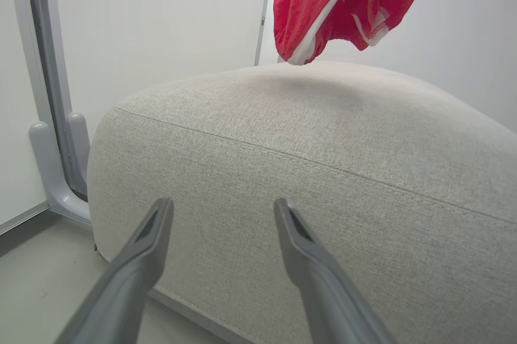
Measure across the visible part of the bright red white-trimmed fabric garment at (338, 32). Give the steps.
True size: about 12.4 cm
Edges: (274, 32), (387, 32)
Size in pixels = 387 - 274 = 113 px
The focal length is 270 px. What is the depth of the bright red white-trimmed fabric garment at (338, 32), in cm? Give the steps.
Distance from the camera = focal length * true size / size in pixels = 270 * 12.4 / 113 = 29.6 cm
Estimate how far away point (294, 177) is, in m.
0.224
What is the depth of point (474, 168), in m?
0.206
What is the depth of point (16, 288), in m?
0.456
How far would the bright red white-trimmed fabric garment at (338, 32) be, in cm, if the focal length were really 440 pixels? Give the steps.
Distance from the camera = focal length * true size / size in pixels = 440 * 12.4 / 113 = 48.3 cm
